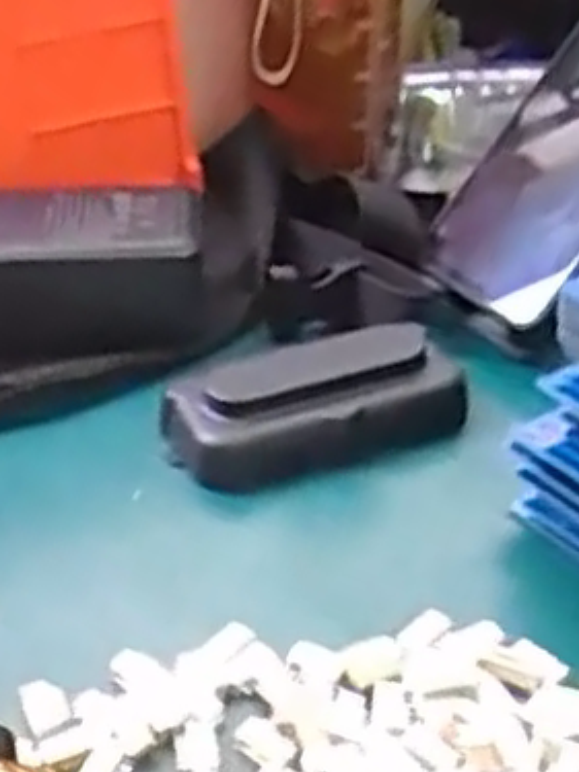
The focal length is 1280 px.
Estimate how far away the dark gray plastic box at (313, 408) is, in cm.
45.0
